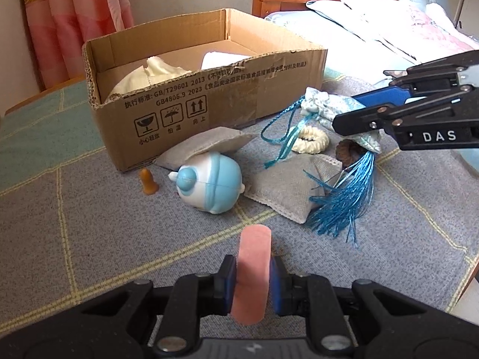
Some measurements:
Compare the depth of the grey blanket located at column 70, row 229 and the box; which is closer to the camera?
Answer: The grey blanket.
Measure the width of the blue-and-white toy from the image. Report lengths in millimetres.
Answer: About 49mm.
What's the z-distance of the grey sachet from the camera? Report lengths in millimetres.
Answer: About 218mm.
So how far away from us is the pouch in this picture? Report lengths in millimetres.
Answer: About 208mm.
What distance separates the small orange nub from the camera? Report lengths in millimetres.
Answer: About 222mm.
